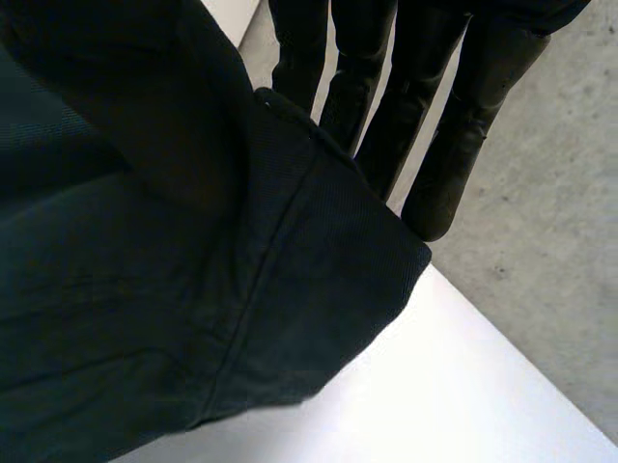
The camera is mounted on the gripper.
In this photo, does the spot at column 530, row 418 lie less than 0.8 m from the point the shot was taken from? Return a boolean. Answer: True
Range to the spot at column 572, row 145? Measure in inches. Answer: Roughly 22.0 in
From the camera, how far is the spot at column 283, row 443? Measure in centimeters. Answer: Roughly 33.7 cm
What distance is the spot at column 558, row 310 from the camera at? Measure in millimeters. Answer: Roughly 585 mm
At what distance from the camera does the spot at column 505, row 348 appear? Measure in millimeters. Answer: Roughly 602 mm
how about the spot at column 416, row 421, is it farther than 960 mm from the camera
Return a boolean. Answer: False
